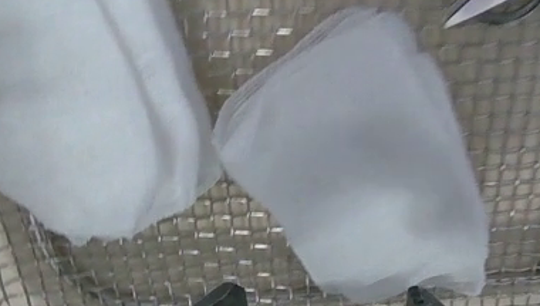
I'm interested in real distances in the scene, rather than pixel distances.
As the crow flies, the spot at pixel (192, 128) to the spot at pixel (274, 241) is 4.8 cm.
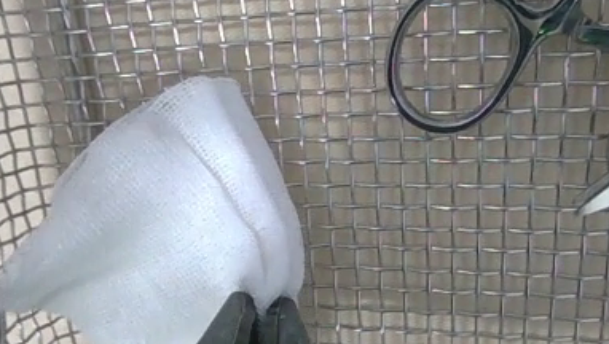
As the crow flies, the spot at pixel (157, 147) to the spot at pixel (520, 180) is 7.1 cm.
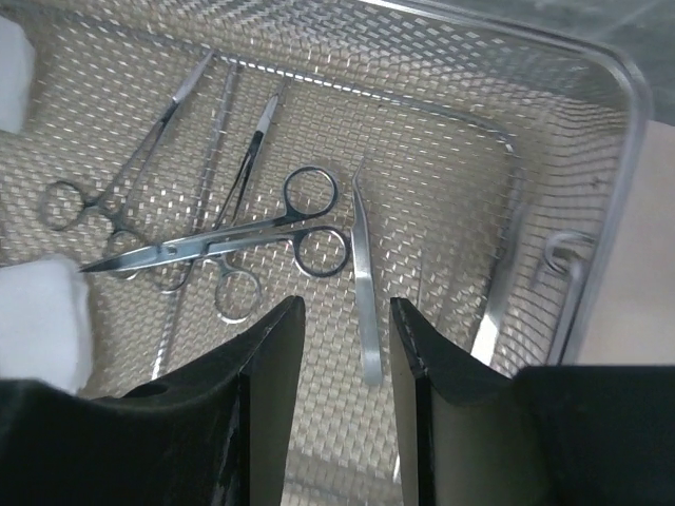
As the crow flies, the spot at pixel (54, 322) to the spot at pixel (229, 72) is 15.6 cm.
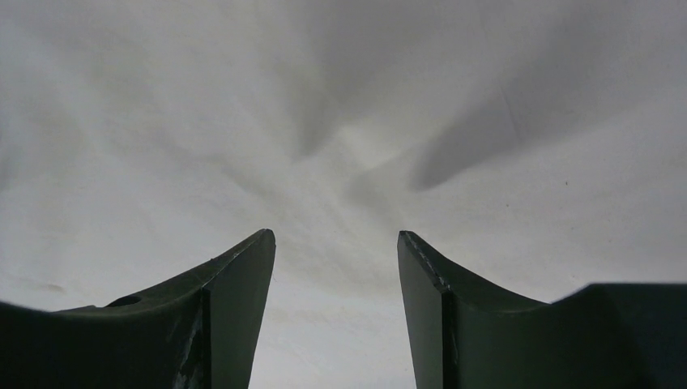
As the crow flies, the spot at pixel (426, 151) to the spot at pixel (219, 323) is 10.8 cm.
